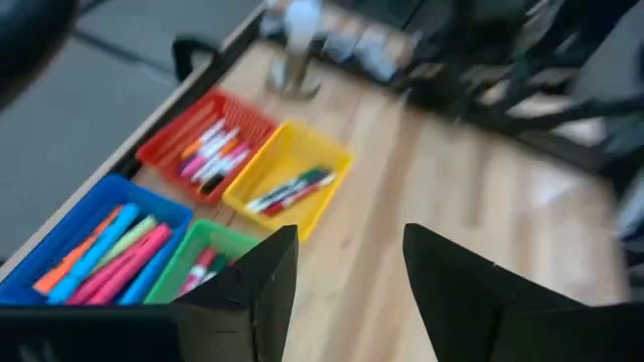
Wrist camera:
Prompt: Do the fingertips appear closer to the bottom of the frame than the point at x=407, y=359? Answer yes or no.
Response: No

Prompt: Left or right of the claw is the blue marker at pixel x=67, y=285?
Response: left

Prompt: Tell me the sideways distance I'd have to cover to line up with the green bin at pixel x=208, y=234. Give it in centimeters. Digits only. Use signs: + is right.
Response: -14.4

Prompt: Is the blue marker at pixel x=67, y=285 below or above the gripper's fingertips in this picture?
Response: Below

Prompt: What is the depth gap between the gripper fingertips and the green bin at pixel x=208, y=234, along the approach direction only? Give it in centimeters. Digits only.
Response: 23.6

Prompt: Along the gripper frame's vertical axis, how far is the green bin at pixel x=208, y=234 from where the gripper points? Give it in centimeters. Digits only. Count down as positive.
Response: 12.8

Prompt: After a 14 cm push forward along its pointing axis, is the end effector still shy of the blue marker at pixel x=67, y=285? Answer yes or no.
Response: Yes

